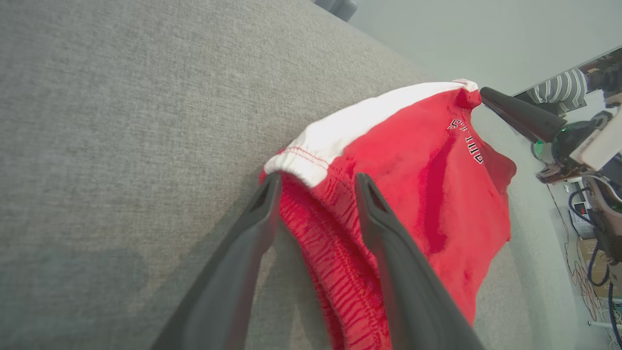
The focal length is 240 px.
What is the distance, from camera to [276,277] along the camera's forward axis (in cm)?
10.8

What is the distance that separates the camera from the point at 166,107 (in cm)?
10.2

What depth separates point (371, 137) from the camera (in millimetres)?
164

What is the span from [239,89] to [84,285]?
104 millimetres

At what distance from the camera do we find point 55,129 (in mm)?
78

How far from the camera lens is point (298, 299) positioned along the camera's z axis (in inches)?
4.36

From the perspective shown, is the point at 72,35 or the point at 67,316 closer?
the point at 67,316

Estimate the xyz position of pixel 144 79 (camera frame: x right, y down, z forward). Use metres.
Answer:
(-0.074, -0.039, 0.101)

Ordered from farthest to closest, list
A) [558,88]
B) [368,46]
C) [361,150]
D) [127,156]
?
[558,88], [368,46], [361,150], [127,156]

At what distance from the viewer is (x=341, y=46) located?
0.640 ft

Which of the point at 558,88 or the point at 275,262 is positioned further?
the point at 558,88

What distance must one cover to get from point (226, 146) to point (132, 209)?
0.046 metres

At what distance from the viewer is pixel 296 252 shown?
118 mm

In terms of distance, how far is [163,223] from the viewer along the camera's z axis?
89 mm

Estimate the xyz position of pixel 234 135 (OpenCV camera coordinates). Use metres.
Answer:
(-0.039, -0.016, 0.116)

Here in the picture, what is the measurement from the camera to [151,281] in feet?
0.268

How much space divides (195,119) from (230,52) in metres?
0.049

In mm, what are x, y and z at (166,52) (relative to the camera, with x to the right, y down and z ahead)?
(-70, -55, 110)

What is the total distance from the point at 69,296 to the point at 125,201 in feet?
0.110

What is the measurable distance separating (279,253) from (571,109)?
2.885m

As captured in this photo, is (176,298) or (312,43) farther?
(312,43)

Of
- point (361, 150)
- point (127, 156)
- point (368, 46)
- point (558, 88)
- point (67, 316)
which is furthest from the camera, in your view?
point (558, 88)

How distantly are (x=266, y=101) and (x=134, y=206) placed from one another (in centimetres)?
8.2
